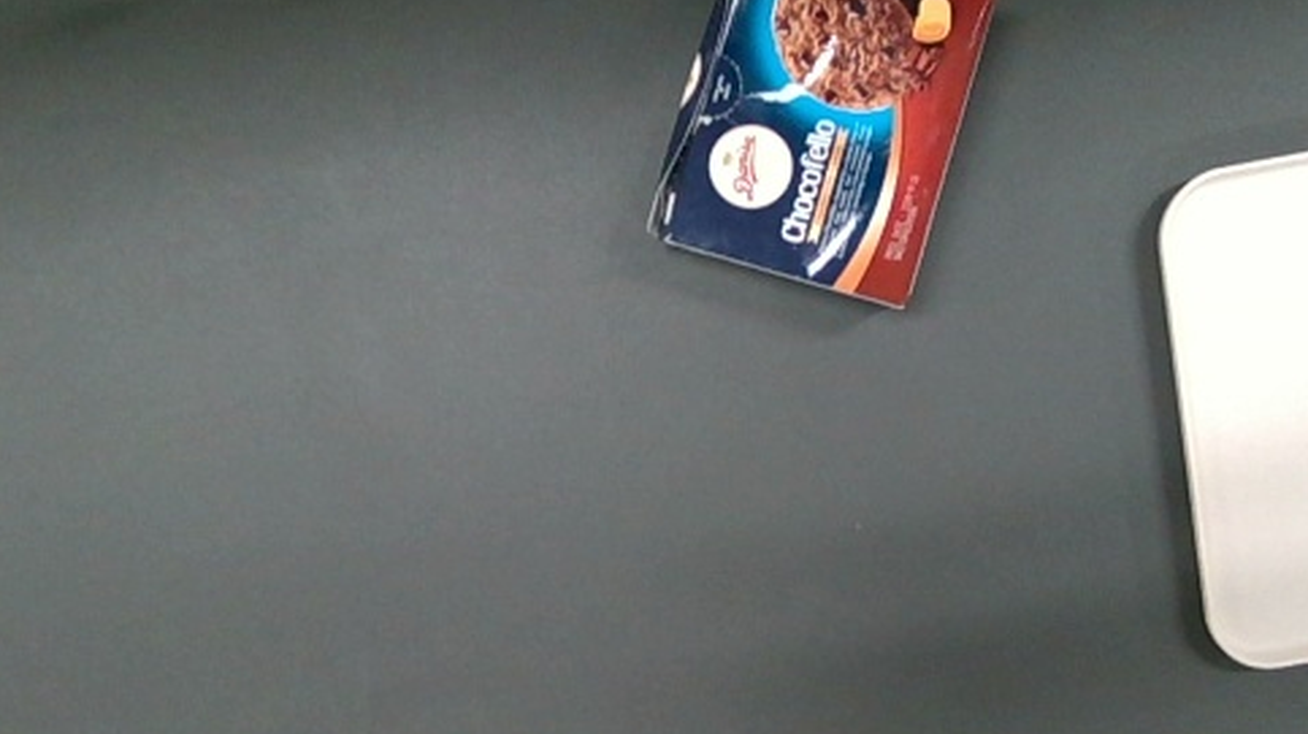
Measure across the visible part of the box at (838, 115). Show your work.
Real size ≈ 13.1 cm
Edge pixels: (692, 73), (952, 148)
Apparent size = √((952 - 692)² + (148 - 73)²) = 271 px
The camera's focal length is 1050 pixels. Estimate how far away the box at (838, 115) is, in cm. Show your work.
Depth = focal length × real size / apparent size = 1050 × 13.1 / 271 = 50.8 cm
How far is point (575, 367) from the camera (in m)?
0.55
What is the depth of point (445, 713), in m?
0.57
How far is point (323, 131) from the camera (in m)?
0.53
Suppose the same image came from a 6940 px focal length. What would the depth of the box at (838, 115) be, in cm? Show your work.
Depth = focal length × real size / apparent size = 6940 × 13.1 / 271 = 335.5 cm
